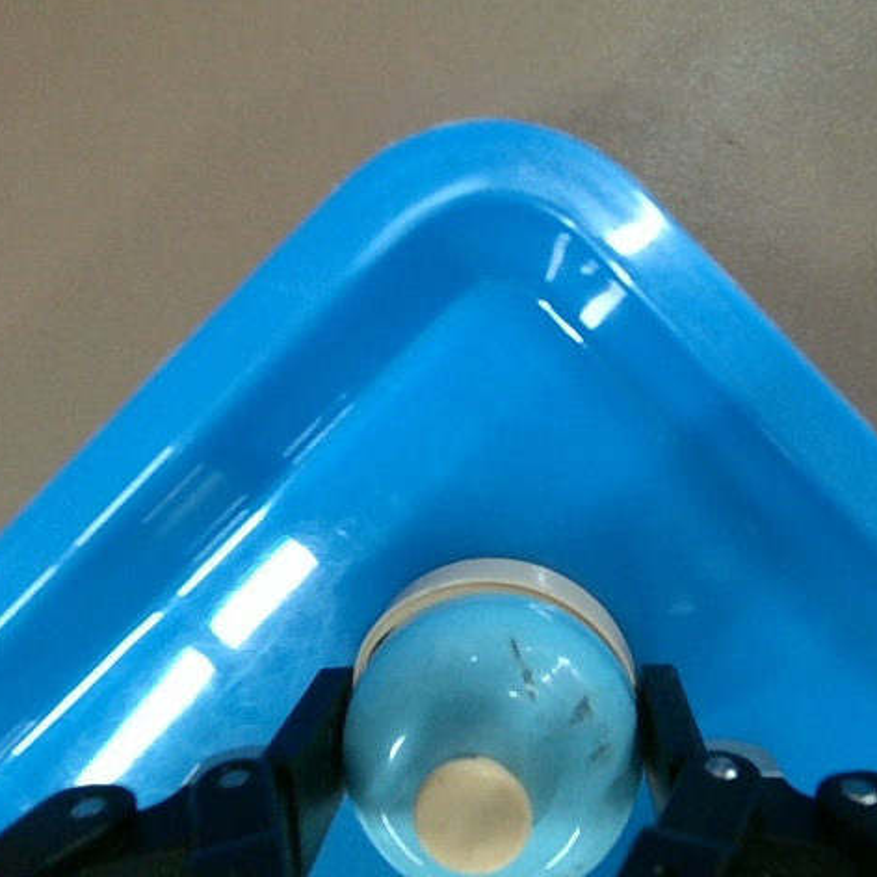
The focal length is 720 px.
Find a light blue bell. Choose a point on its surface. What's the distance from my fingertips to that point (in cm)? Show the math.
Where the fingertips would meet: at (495, 695), depth ≈ 16.4 cm
Light blue bell: at (497, 703), depth ≈ 12.5 cm
Ahead = object depth − fingertip depth = 12.5 − 16.4 = -3.9 cm
Right of the fingertips ≈ 0.3 cm
Down from the fingertips ≈ -1.3 cm
Total distance = √(ahead² + right² + down²) = √((-3.9)² + 0.3² + (-1.3)²) = 4.1 cm
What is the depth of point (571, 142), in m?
0.12
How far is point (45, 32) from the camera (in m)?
0.16
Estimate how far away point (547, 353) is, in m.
0.16
